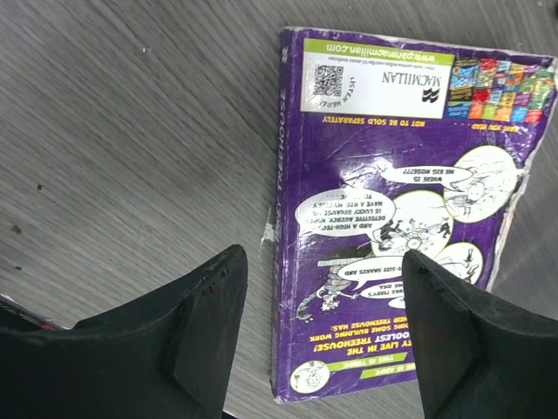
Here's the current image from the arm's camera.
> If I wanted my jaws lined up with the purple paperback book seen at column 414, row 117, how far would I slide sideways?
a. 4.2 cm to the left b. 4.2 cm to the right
b
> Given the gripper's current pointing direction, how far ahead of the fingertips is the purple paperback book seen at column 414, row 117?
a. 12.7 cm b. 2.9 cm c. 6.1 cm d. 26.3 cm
c
